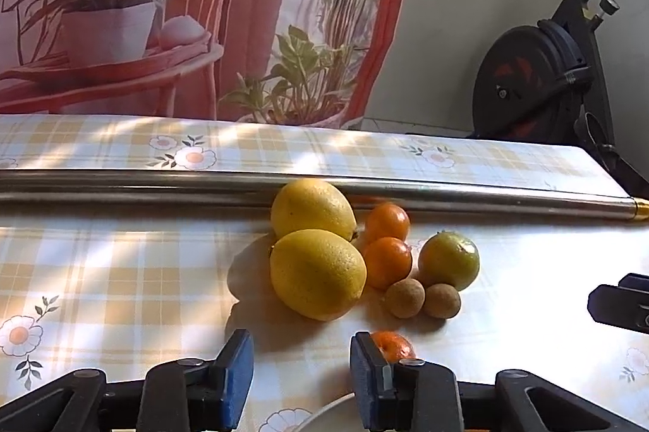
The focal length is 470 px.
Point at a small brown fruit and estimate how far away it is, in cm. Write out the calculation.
Pixel: (404, 299)
Edge pixels: (385, 307), (424, 291)
Span in the image = √((424 - 385)² + (307 - 291)²) = 42 px
Real span ≈ 3.0 cm
Depth = focal length · real span / span in the image = 470 · 3.0 / 42 = 33.6 cm
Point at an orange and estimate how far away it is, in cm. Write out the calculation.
Pixel: (387, 256)
Edge pixels: (384, 237), (391, 283)
Span in the image = √((391 - 384)² + (283 - 237)²) = 47 px
Real span ≈ 3.4 cm
Depth = focal length · real span / span in the image = 470 · 3.4 / 47 = 34.0 cm
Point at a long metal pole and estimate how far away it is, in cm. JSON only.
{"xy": [182, 188], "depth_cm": 35.9}
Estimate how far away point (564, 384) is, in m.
0.30
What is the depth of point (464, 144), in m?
0.57
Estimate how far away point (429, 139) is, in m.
0.56
